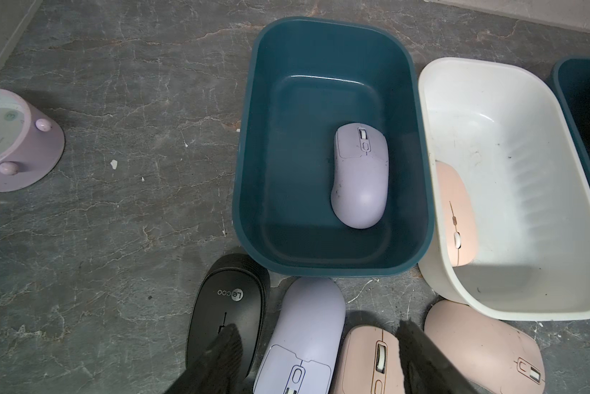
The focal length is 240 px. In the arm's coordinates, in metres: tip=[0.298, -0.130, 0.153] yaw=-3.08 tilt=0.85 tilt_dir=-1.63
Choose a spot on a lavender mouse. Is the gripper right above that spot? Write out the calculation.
Lavender mouse: at (301, 335)
Where the gripper would land: (304, 323)
Gap right in the picture: about -0.002 m
Gap up in the picture: about -0.008 m
Picture right, in the arm's axes = (cos(yaw), sin(yaw)) = (cos(-3.08), sin(-3.08)) = (-0.998, -0.062)
Picture up, in the arm's axes = (-sin(yaw), cos(yaw)) = (0.062, -0.998)
Move = gap right * picture right + gap up * picture up = -0.002 * (-0.998, -0.062) + (-0.008) * (0.062, -0.998) = (0.002, 0.008) m
Goal = tip + move = (0.298, -0.130) + (0.002, 0.008) = (0.300, -0.122) m
Distance to move = sqrt(0.002^2 + 0.008^2) = 0.008 m
Lined up (within 0.02 m)? 0.008 < 0.02, so yes
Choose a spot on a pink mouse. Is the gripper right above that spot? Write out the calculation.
Pink mouse: at (372, 375)
Where the gripper would land: (304, 323)
Gap right in the picture: about 0.054 m
Gap up in the picture: about -0.036 m
Picture right, in the arm's axes = (cos(yaw), sin(yaw)) = (cos(-3.08), sin(-3.08)) = (-0.998, -0.062)
Picture up, in the arm's axes = (-sin(yaw), cos(yaw)) = (0.062, -0.998)
Move = gap right * picture right + gap up * picture up = 0.054 * (-0.998, -0.062) + (-0.036) * (0.062, -0.998) = (-0.056, 0.033) m
Goal = tip + move = (0.298, -0.130) + (-0.056, 0.033) = (0.242, -0.097) m
Distance to move = sqrt((-0.056)^2 + 0.033^2) = 0.065 m
Lined up (within 0.02 m)? 0.065 >= 0.02, so no
